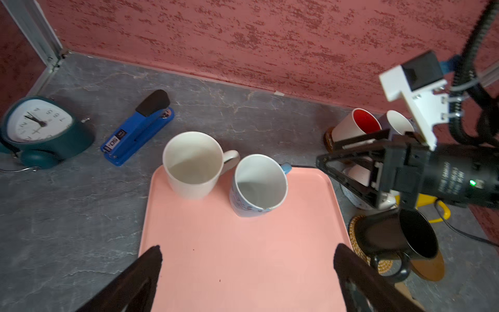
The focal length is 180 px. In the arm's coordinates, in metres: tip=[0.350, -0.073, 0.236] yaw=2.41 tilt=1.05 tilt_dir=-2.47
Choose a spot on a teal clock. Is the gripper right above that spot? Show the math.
Teal clock: at (42, 131)
Going straight down, the gripper lands at: (207, 268)
Error right in the image ≈ -0.262 m
Error up in the image ≈ 0.161 m
Image right, in the arm's axes = (cos(yaw), sin(yaw)) = (cos(2.41), sin(2.41)) = (-0.744, 0.668)
Image up, in the arm's axes = (-sin(yaw), cos(yaw)) = (-0.668, -0.744)
Move = error right × image right + error up × image up = -0.262 × (-0.744, 0.668) + 0.161 × (-0.668, -0.744) = (0.087, -0.295) m
Target = tip + move = (0.350, -0.073) + (0.087, -0.295) = (0.437, -0.368) m
Length of the move = √(0.087² + (-0.295)²) = 0.308 m
Lined up (within 0.02 m)? 0.308 ≥ 0.02, so no
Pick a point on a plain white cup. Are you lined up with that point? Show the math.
Plain white cup: at (191, 150)
Going straight down, the gripper lands at: (207, 268)
Error right in the image ≈ -0.049 m
Error up in the image ≈ 0.152 m
Image right, in the arm's axes = (cos(yaw), sin(yaw)) = (cos(2.41), sin(2.41)) = (-0.744, 0.668)
Image up, in the arm's axes = (-sin(yaw), cos(yaw)) = (-0.668, -0.744)
Move = error right × image right + error up × image up = -0.049 × (-0.744, 0.668) + 0.152 × (-0.668, -0.744) = (-0.065, -0.146) m
Target = tip + move = (0.350, -0.073) + (-0.065, -0.146) = (0.285, -0.219) m
Length of the move = √((-0.065)² + (-0.146)²) = 0.160 m
Lined up (within 0.02 m)? 0.160 ≥ 0.02, so no
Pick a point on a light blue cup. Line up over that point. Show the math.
Light blue cup: at (253, 174)
Going straight down, the gripper lands at: (207, 268)
Error right in the image ≈ 0.059 m
Error up in the image ≈ 0.128 m
Image right, in the arm's axes = (cos(yaw), sin(yaw)) = (cos(2.41), sin(2.41)) = (-0.744, 0.668)
Image up, in the arm's axes = (-sin(yaw), cos(yaw)) = (-0.668, -0.744)
Move = error right × image right + error up × image up = 0.059 × (-0.744, 0.668) + 0.128 × (-0.668, -0.744) = (-0.129, -0.056) m
Target = tip + move = (0.350, -0.073) + (-0.129, -0.056) = (0.221, -0.129) m
Length of the move = √((-0.129)² + (-0.056)²) = 0.141 m
Lined up to begin with (within 0.02 m)? 0.141 ≥ 0.02, so no
